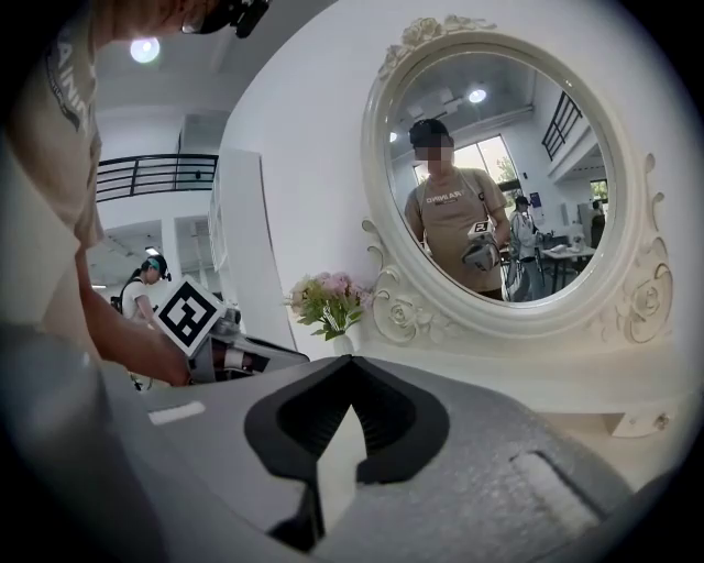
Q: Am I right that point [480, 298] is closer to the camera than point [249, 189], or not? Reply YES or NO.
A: YES
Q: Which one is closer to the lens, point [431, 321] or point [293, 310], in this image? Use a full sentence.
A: Out of point [431, 321] and point [293, 310], closest to the camera is point [431, 321].
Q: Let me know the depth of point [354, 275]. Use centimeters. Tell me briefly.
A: The camera's distance to point [354, 275] comes out to 48.5 cm.
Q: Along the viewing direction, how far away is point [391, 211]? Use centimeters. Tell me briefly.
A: Along the camera's viewing axis, point [391, 211] is 33.3 cm out.
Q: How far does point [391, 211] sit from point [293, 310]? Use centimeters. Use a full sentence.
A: Measured in 3D, the distance from point [293, 310] to point [391, 211] is 36.6 cm.
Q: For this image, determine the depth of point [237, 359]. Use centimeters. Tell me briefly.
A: Point [237, 359] is at a depth of 15.3 cm.
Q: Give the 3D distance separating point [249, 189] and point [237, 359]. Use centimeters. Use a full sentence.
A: A straight line from point [249, 189] to point [237, 359] would be 100.6 cm long.
